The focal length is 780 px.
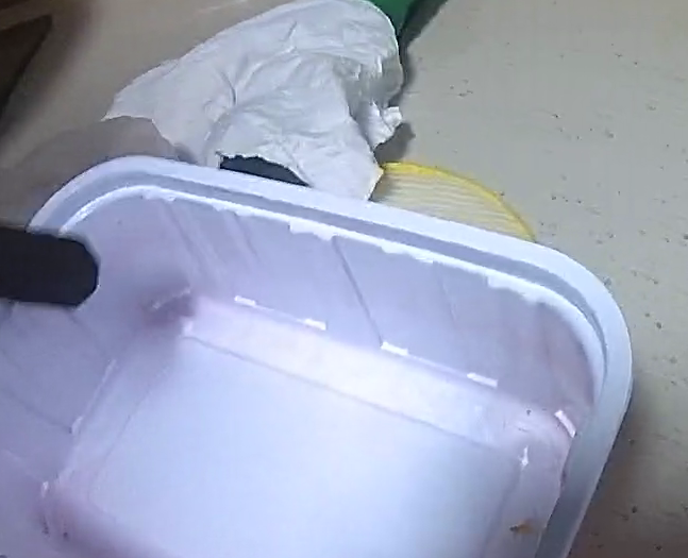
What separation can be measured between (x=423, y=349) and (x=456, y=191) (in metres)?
0.132

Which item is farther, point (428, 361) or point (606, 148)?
point (606, 148)

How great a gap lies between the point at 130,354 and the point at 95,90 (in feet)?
0.911

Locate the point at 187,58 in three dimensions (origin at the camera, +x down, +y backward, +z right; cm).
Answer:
(-10.1, -35.0, -7.4)

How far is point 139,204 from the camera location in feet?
0.649

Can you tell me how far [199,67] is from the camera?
345mm

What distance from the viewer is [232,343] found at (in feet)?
0.678

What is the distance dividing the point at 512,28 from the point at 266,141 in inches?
6.79

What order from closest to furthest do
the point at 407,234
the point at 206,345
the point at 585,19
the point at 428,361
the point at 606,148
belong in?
1. the point at 407,234
2. the point at 428,361
3. the point at 206,345
4. the point at 606,148
5. the point at 585,19

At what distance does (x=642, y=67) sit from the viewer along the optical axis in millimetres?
356

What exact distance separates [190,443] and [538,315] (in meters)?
0.098

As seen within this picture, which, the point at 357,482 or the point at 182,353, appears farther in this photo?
the point at 182,353

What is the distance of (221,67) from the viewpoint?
34.5cm

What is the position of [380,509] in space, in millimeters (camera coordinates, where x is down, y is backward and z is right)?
(53, -176, 8)

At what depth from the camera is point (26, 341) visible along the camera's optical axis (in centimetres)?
18.9

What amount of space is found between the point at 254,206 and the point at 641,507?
0.127 metres

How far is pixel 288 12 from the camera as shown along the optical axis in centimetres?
36.4

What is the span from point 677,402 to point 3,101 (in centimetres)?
42.2

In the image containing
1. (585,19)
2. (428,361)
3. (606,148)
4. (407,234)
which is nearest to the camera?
(407,234)

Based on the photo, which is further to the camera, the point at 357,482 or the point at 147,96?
the point at 147,96

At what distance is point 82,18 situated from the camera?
0.533m

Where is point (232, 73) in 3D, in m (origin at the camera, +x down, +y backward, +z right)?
(-0.092, -0.344, -0.052)

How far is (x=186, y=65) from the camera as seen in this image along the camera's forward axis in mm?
346
